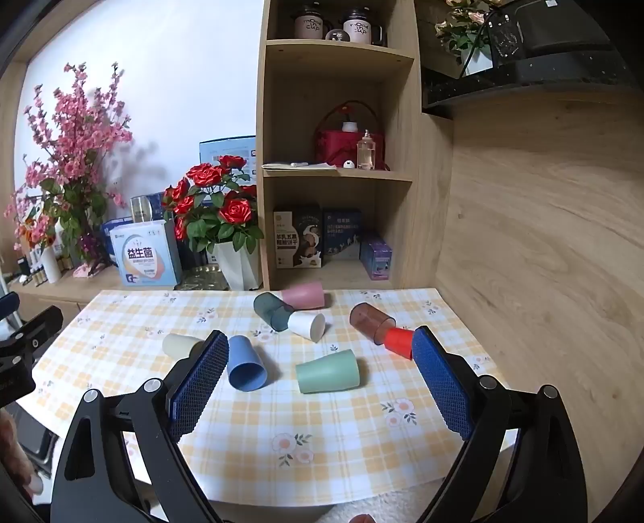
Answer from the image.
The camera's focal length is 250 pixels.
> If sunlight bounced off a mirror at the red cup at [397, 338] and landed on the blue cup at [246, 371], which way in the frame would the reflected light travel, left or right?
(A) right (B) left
(B) left
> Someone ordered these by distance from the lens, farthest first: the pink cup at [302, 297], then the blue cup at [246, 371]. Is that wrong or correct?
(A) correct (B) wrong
(A) correct
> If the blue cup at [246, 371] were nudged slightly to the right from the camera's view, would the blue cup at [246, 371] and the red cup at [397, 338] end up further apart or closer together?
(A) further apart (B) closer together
(B) closer together
